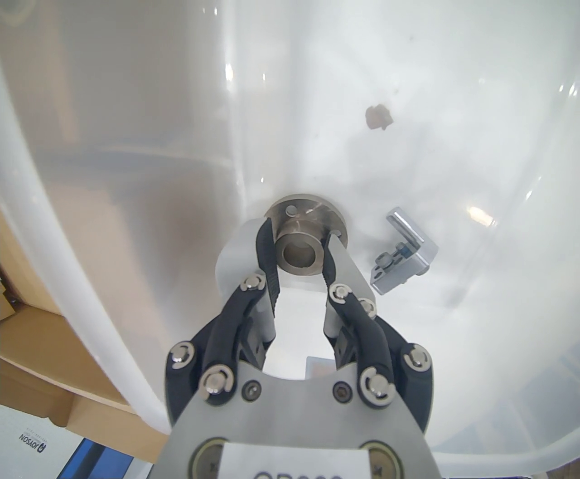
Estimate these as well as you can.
In the actual world, the small brown scrap seen at (377, 117) is how far from the flanged metal bushing seen at (313, 212)? Reply in plain English.
About 0.057 m apart.
Before I do anything, I need to know how wide the small brown scrap seen at (377, 117) is. Reply in plain English.
Around 0.012 m across.
If I'm looking through this camera, how far away is the small brown scrap seen at (377, 117)? Reply in plain English.
About 0.105 m from the camera.
distance from camera to the flanged metal bushing seen at (313, 212)? Reply in plain English.
Estimated at 0.125 m.
